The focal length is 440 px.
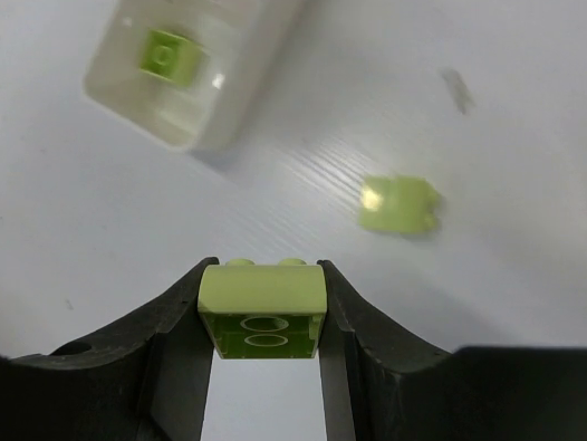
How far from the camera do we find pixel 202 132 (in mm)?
264

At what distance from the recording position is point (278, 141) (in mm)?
311

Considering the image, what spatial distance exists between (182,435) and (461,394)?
79mm

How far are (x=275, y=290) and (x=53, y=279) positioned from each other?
31.6cm

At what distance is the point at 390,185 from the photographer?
255 mm

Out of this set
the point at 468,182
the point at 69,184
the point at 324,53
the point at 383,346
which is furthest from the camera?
the point at 69,184

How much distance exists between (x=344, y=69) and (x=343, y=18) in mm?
36

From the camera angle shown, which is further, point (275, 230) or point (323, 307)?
point (275, 230)

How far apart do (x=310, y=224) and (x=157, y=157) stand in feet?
0.431

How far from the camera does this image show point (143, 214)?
0.339 m

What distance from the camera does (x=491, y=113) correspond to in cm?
27.5

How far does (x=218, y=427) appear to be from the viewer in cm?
32.4

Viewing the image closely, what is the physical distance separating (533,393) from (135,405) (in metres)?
0.056

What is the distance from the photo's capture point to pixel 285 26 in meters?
0.296

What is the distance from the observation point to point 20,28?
37.1 centimetres

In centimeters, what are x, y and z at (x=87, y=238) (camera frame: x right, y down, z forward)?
(-16.8, 1.5, 35.3)

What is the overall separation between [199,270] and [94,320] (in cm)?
26.9

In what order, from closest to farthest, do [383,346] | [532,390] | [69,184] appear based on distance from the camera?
[532,390] < [383,346] < [69,184]

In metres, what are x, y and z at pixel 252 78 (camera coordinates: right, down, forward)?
(-0.028, -0.096, 0.294)

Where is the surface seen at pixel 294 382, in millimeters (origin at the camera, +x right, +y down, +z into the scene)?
(0, 113, 309)

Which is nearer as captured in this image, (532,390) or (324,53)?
(532,390)

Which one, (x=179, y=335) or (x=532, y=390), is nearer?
(x=532, y=390)

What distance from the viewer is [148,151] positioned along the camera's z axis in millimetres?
338
